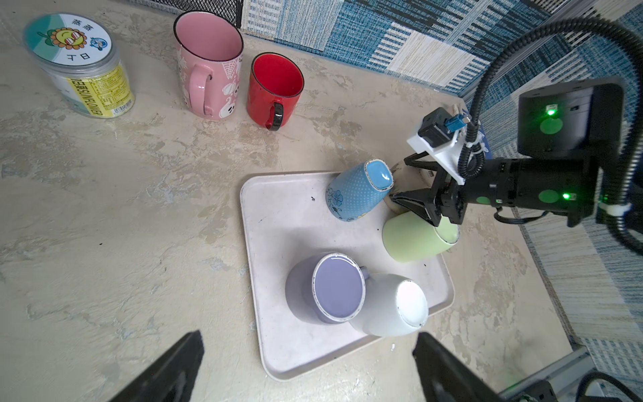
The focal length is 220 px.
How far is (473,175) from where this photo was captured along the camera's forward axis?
11.04 inches

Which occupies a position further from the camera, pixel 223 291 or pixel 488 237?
pixel 488 237

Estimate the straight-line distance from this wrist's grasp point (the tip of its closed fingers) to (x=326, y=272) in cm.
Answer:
18.6

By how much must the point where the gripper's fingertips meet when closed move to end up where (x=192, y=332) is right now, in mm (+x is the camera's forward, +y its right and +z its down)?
(-6, -44, 0)

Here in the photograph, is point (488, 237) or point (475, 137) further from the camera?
point (488, 237)

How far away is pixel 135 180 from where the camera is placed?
1.025 ft

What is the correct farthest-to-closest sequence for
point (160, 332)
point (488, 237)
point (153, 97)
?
point (488, 237) > point (153, 97) > point (160, 332)

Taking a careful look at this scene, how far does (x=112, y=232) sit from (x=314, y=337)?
297 millimetres

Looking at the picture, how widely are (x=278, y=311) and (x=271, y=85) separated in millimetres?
365

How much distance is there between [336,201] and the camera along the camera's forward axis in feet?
1.264

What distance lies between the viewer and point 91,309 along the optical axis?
0.250m

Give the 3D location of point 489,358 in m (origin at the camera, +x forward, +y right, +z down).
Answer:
(0.427, 0.345, 0.293)

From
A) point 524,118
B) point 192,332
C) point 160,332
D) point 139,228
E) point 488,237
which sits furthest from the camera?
point 488,237

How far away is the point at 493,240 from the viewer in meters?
0.559

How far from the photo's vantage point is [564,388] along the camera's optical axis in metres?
0.471

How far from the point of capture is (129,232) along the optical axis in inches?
11.37

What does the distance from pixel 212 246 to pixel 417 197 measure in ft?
0.983

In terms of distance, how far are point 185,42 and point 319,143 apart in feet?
0.864

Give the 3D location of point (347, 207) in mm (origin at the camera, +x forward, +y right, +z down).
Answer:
(372, 64, 20)

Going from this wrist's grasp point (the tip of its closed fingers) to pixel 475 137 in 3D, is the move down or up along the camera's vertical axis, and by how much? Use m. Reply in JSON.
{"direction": "up", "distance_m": 0.110}

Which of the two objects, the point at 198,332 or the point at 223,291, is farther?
the point at 223,291

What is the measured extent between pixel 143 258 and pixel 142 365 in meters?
0.110

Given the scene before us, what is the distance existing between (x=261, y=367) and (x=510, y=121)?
2.948 feet

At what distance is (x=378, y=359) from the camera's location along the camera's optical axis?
0.348 metres

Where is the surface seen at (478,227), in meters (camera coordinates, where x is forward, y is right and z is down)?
(0.554, 0.421, 0.078)

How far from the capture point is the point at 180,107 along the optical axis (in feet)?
1.233

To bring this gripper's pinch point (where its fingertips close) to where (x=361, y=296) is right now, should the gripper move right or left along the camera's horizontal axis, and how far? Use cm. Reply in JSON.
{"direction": "right", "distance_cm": 6.7}
